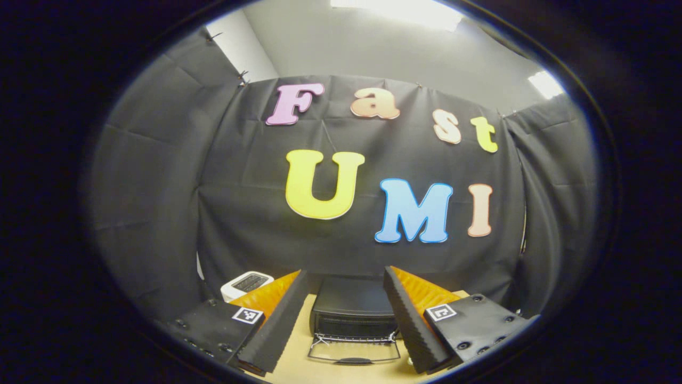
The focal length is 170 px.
How far is the oven @ (354, 309) from where the picture was taken? Report lengths in metres. A rough figure will do. Return JSON. -> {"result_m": 0.39}
Check whether the white appliance @ (246, 284) lies at a greater depth than the surface at (373, 212). Return JSON. -> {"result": false}
How far away from the viewer does the surface at (372, 172) sit? Report lengths in metres. A rough figure will do. Return JSON. -> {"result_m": 0.71}
From where this photo was taken, how far away is the surface at (280, 238)? Report lengths in metres. A rough figure will do. Return JSON. -> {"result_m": 0.70}
What distance separates the surface at (249, 149) from the camera? Report lengths in metres. A rough figure will do. Return JSON. -> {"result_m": 0.72}
The white appliance @ (246, 284) from the surface at (373, 212), distance? Report lengths in metres. A rough figure will do. Return JSON. -> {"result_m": 0.61}
